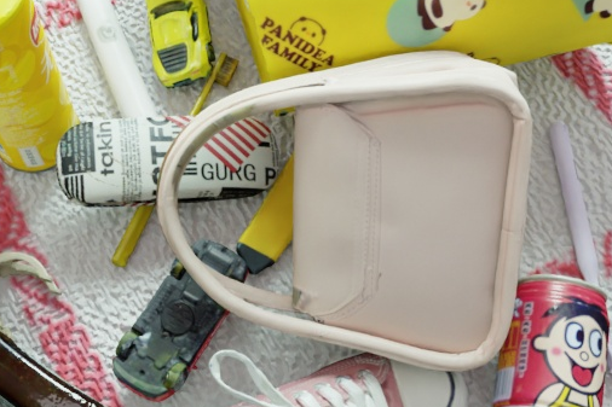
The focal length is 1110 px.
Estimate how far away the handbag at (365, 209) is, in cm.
71.6
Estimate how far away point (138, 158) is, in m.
0.775
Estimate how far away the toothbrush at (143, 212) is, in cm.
83.6
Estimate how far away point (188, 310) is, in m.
0.745
